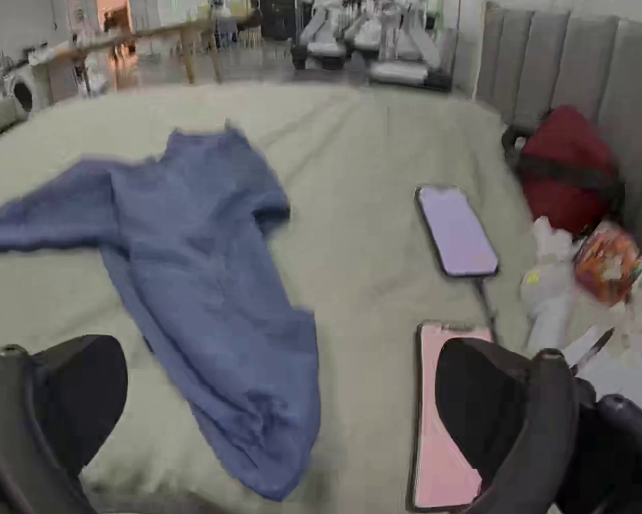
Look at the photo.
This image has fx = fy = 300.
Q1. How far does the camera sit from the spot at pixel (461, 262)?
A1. 32.3cm.

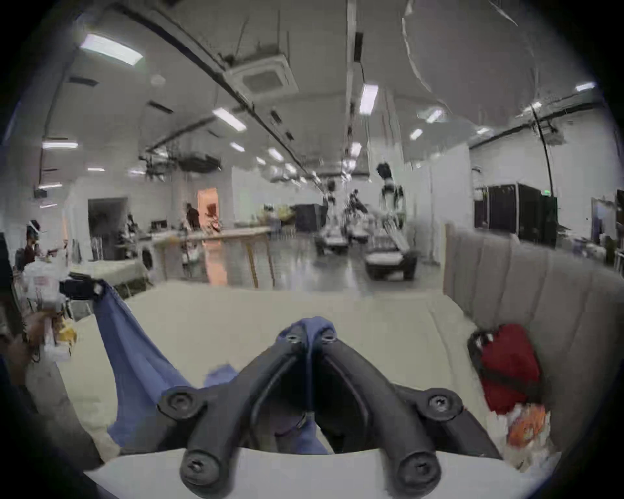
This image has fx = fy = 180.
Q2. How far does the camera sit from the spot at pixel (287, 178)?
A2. 846.6cm.

